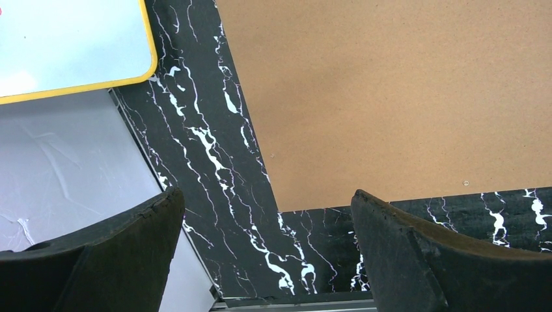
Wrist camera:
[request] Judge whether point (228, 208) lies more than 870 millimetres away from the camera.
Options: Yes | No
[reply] No
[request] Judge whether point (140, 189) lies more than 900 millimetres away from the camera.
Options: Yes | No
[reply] No
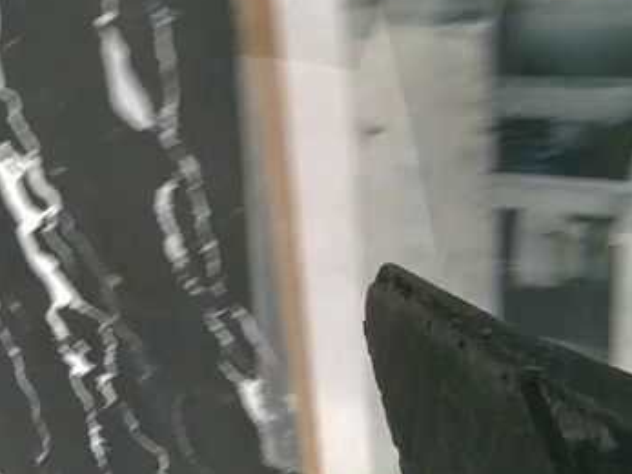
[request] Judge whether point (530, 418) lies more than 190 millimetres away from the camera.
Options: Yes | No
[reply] No
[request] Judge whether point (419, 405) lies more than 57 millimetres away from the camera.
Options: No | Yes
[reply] Yes
